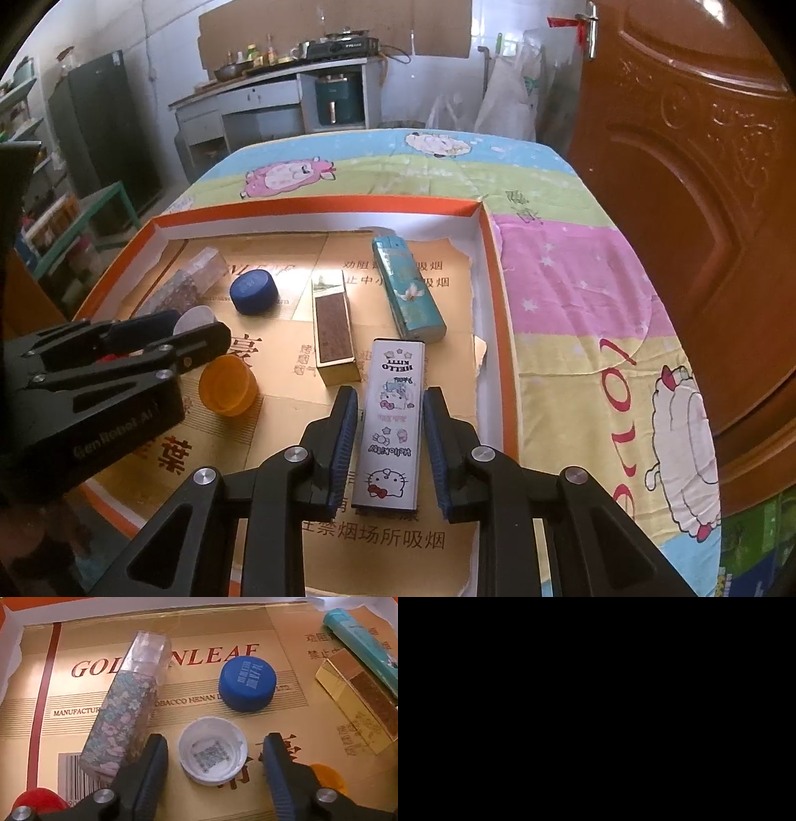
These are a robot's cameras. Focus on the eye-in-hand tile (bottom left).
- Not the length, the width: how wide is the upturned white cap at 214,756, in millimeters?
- 30 mm
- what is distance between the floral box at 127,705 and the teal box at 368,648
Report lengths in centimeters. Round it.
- 15 cm
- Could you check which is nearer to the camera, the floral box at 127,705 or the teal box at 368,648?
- the floral box
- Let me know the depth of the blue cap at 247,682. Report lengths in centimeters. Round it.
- 14 cm
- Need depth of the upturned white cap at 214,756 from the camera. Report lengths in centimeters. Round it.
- 13 cm
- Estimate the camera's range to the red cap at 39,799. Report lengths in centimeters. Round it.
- 9 cm
